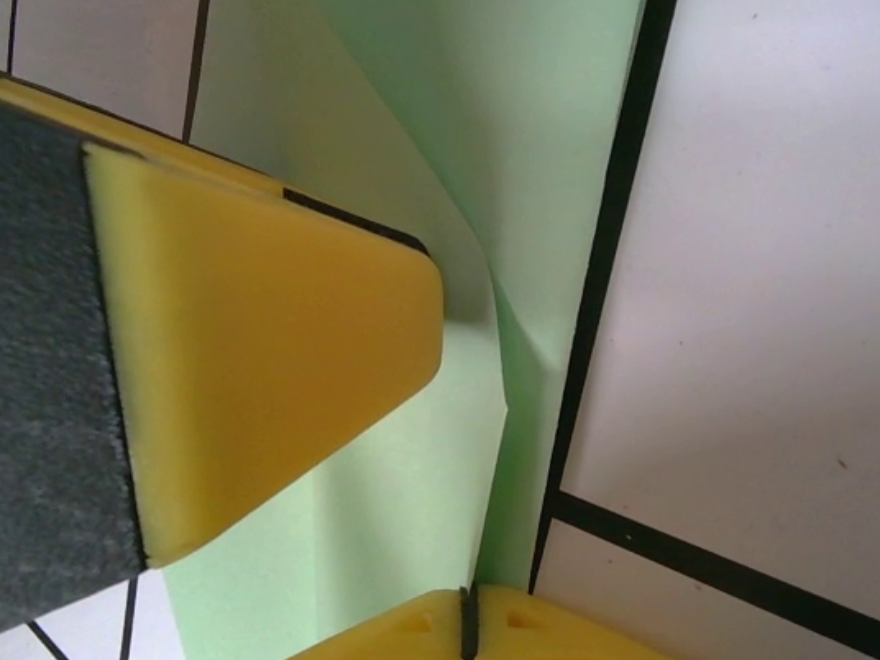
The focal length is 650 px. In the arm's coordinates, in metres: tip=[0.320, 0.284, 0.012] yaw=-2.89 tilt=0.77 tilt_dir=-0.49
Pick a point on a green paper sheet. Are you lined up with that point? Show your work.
Green paper sheet: pixel (449, 114)
Going straight down, the gripper lands at: (486, 620)
Offset right in the image ≈ -0.002 m
Offset up in the image ≈ 0.076 m
Image right, in the arm's axes = (cos(yaw), sin(yaw)) = (cos(-2.89), sin(-2.89)) = (-0.969, -0.249)
Image up, in the arm's axes = (-sin(yaw), cos(yaw)) = (0.249, -0.969)
Move = offset right × image right + offset up × image up = -0.002 × (-0.969, -0.249) + 0.076 × (0.249, -0.969) = (0.021, -0.073) m
Target = tip + move = (0.320, 0.284) + (0.021, -0.073) = (0.341, 0.211) m
Distance to move = √(0.021² + (-0.073)²) = 0.076 m
Lined up (within 0.02 m)? 0.076 ≥ 0.02, so no
